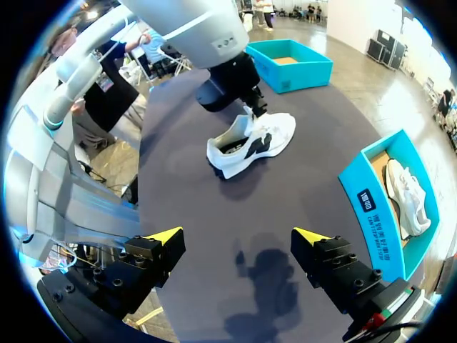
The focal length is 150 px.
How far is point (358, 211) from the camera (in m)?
0.305
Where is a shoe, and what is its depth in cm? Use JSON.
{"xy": [253, 138], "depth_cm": 36.5}
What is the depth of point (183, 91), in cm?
68.6
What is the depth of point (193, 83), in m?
0.704
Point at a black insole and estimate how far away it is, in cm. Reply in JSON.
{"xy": [227, 148], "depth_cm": 42.0}
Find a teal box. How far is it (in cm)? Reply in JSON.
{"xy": [354, 182], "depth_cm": 30.2}
